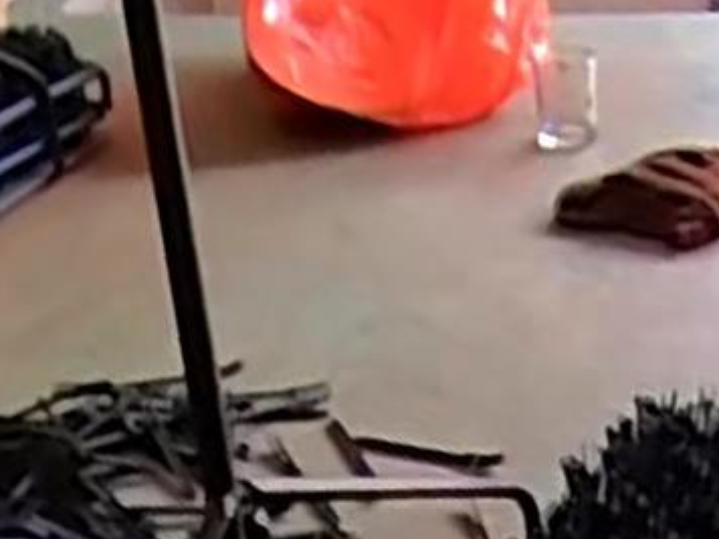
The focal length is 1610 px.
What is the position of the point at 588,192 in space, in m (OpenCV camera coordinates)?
(0.162, -0.054, 1.136)

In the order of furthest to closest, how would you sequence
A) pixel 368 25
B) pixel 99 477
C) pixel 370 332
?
pixel 368 25
pixel 370 332
pixel 99 477

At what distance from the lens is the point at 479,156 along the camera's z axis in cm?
125.6

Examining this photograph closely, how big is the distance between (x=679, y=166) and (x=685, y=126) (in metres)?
0.138

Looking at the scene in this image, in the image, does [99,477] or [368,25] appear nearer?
[99,477]

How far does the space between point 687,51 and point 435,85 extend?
0.220 meters

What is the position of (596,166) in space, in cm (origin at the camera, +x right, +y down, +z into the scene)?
(17.4, -7.5, 117.3)

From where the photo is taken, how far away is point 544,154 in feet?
4.067

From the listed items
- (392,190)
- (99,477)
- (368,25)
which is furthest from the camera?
(368,25)

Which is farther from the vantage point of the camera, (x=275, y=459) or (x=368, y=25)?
(x=368, y=25)

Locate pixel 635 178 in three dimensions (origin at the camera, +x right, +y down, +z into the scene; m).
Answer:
(0.194, -0.064, 1.129)

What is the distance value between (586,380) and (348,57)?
46.7 cm

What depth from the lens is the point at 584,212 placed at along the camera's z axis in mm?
1127

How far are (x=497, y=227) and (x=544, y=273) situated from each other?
0.080 metres

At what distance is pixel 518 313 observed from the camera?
102.9 cm

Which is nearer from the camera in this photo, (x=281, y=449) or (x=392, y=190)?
(x=281, y=449)

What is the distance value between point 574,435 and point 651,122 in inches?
16.85

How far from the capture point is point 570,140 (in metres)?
1.234

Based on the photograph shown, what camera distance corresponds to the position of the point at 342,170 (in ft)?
4.090

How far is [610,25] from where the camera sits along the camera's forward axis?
54.94 inches

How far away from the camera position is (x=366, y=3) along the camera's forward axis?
4.365 feet

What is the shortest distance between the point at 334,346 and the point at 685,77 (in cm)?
44.7

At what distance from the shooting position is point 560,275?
1058mm
